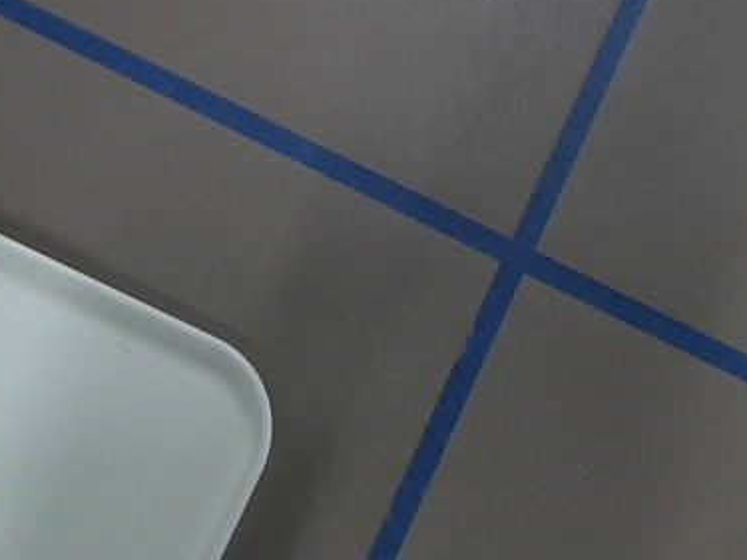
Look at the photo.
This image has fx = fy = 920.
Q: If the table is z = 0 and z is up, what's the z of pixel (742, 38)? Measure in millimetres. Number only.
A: 0
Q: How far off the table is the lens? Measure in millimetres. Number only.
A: 356
